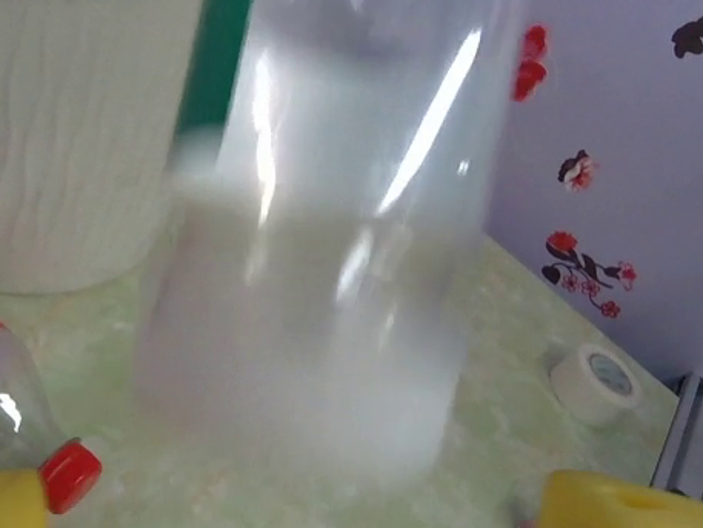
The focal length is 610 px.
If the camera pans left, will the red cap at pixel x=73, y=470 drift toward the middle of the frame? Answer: yes
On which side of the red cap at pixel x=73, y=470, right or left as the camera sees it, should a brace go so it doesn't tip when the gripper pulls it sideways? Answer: right
